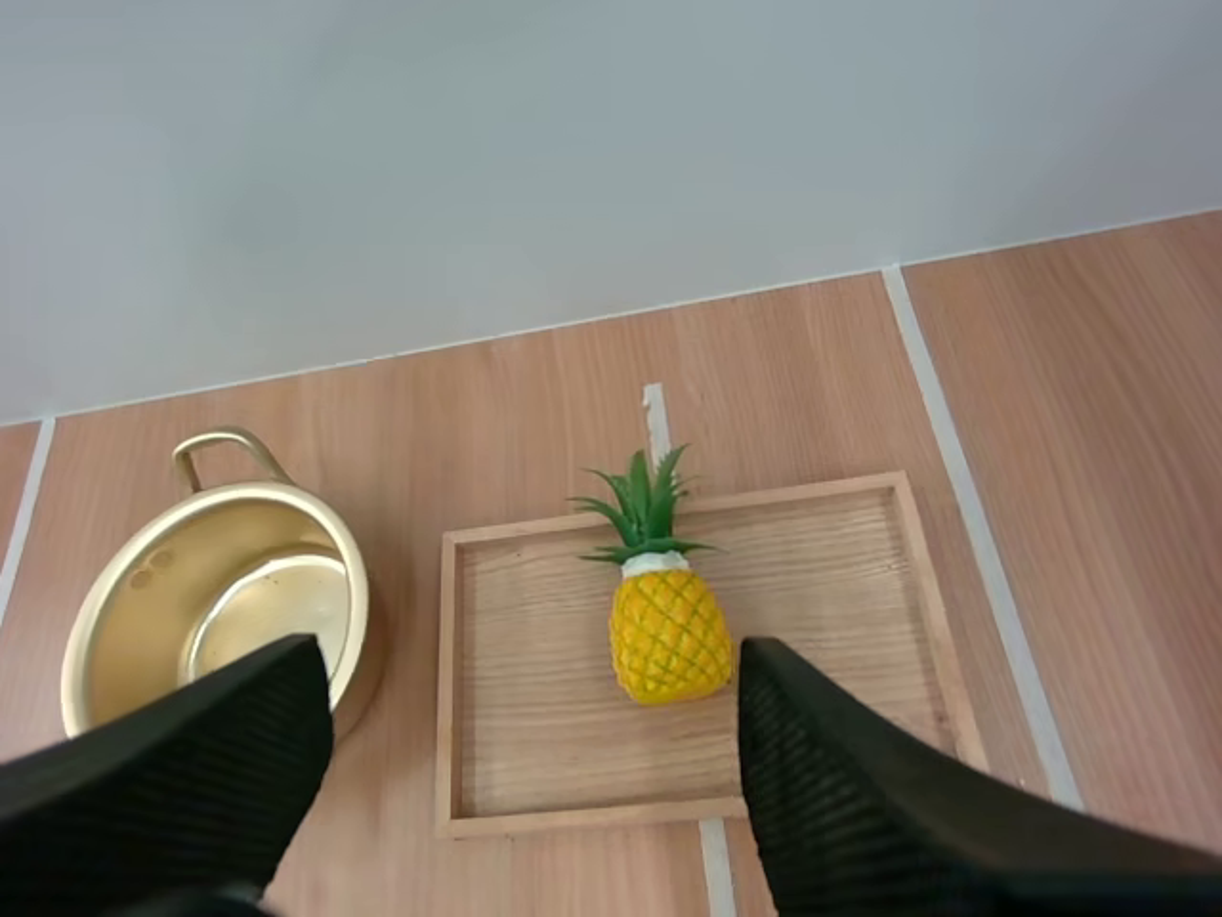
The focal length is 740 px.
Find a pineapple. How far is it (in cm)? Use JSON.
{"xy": [673, 648], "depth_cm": 33.6}
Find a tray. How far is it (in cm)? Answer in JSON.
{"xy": [821, 568], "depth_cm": 39.5}
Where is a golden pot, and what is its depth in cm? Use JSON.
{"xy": [249, 564], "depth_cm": 45.0}
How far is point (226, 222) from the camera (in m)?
0.387
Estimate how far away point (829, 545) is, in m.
0.399
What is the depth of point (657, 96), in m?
0.339
